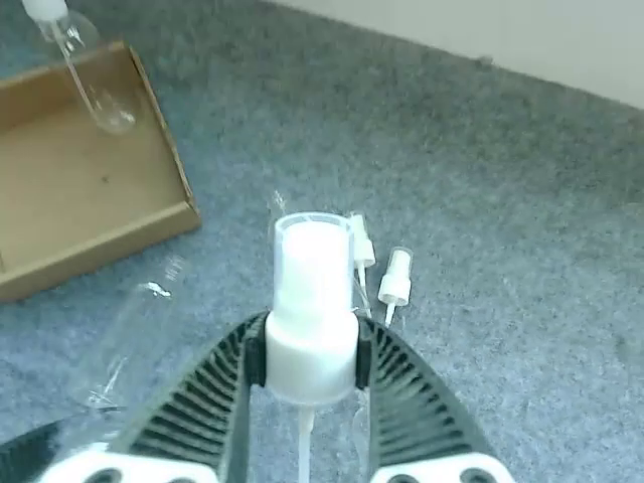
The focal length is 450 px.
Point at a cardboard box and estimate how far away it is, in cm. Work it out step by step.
Pixel: (152, 226)
Edge pixels: (34, 70), (102, 265)
Apparent size = sqrt((102 - 34)**2 + (265 - 70)**2) = 207 px
Physical size ~ 15.5 cm
Distance = focal length * physical size / apparent size = 450 * 15.5 / 207 = 33.7 cm
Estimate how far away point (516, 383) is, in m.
0.329
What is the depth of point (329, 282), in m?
0.109
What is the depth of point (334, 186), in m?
0.368
